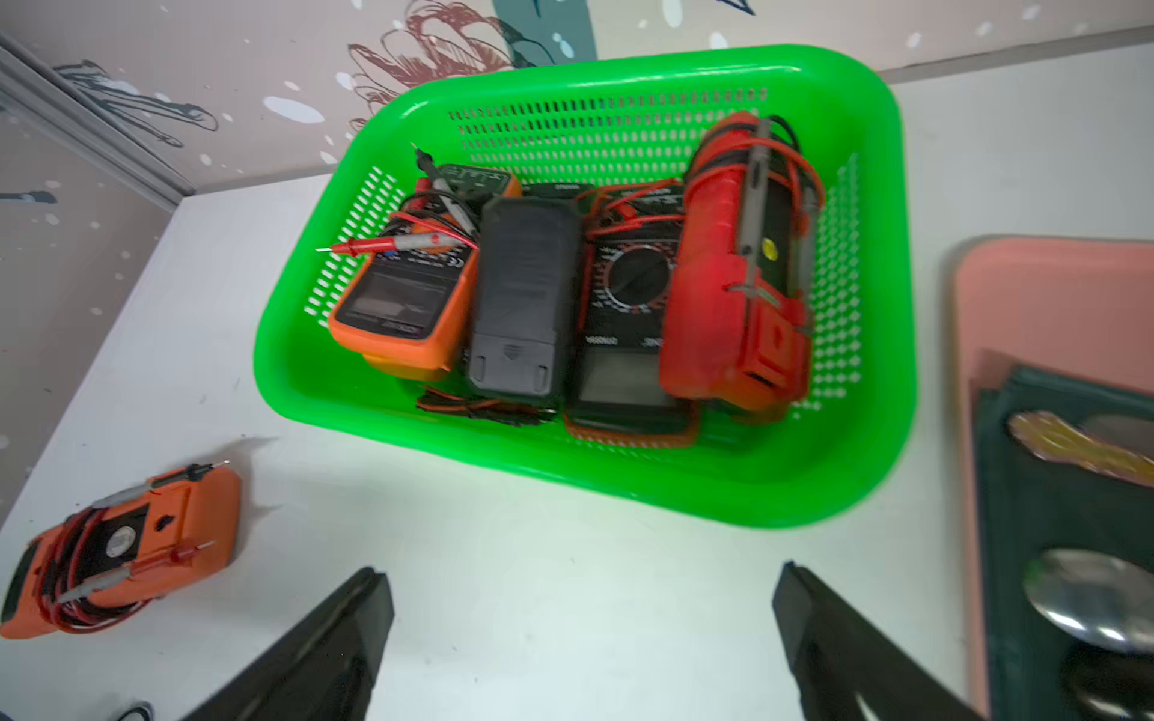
Locate the pink tray at pixel column 1052, row 298 first; is the green basket at pixel column 610, row 121 on its left or right side in the image?
[A] right
[B] left
=> [B]
Tell me whether the green basket at pixel column 610, row 121 needs to go down or up in the image to reach the pink tray at pixel column 1052, row 298.
[A] up
[B] down
=> [B]
